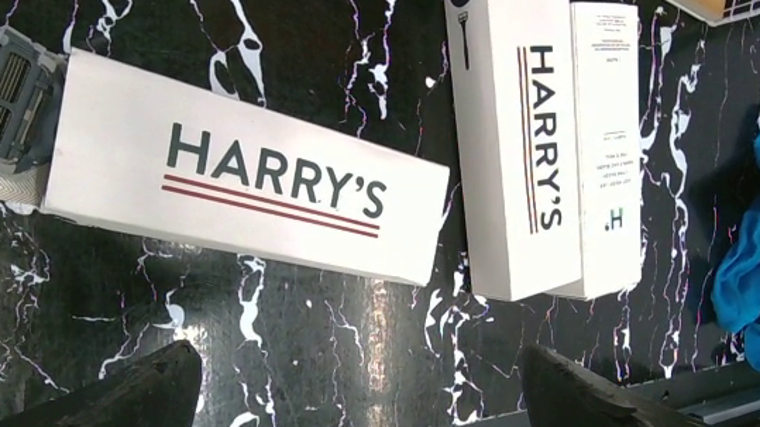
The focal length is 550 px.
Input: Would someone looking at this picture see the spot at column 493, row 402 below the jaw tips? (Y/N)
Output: Y.
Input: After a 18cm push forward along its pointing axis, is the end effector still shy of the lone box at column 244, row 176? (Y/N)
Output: N
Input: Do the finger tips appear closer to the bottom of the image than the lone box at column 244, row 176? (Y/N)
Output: Y.
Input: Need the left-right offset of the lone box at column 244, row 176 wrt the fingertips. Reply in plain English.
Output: It comes to 4.7cm left.
